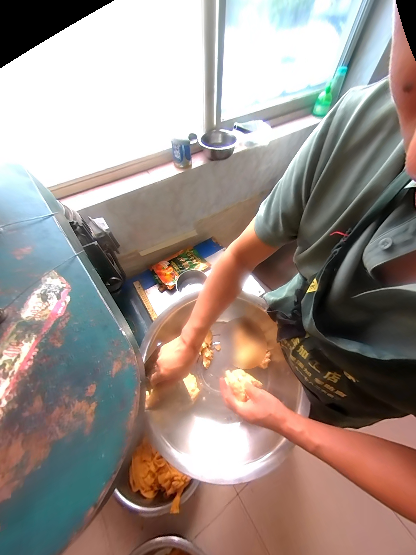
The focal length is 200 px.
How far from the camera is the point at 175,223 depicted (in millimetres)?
1072

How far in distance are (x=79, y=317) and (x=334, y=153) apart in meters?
0.40

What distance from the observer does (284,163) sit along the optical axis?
1.18 m

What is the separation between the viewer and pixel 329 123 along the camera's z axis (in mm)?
235

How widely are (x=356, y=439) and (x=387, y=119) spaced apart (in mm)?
450

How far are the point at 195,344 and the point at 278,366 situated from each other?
37.1 cm

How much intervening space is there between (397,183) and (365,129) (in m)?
0.08

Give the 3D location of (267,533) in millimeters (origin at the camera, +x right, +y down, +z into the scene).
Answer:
(295, 1266, 973)

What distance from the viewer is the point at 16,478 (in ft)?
0.65

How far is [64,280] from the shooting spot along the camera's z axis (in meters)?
0.33

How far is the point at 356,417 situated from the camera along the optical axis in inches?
15.88

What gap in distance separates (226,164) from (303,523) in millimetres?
1852

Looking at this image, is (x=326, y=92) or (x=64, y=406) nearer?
(x=64, y=406)

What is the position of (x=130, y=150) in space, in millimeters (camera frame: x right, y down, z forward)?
(-298, -491, 758)

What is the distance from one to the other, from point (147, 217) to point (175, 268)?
29.7 cm

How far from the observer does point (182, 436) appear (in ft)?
1.70

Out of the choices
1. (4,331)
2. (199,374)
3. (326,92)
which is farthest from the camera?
(326,92)

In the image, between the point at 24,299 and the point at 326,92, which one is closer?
the point at 24,299

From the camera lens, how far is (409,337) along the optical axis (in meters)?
0.20

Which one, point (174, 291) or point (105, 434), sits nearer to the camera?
point (105, 434)

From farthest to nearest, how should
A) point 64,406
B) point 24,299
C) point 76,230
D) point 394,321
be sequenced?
1. point 76,230
2. point 24,299
3. point 64,406
4. point 394,321

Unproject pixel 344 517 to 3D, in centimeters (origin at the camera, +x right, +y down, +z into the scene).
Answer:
(68.9, 121.3, 99.7)

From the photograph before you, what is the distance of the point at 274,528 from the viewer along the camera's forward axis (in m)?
0.99
